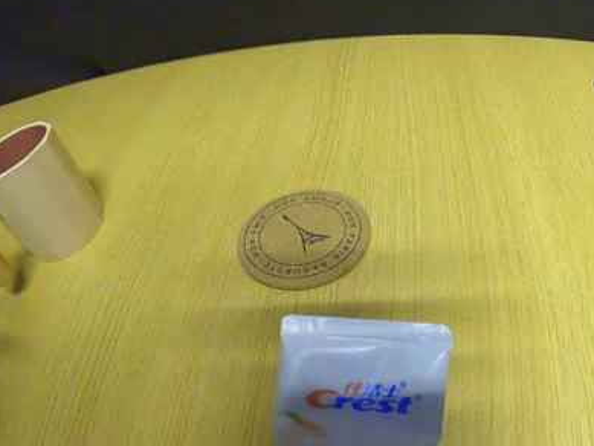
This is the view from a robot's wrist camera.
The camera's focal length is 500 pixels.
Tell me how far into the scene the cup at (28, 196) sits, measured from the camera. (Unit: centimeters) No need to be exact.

32

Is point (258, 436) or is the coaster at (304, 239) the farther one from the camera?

coaster at (304, 239)

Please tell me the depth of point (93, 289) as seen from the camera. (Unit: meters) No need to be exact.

0.33

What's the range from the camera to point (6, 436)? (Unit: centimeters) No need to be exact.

25

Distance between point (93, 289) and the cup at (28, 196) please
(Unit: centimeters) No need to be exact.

9

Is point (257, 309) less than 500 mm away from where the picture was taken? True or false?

true

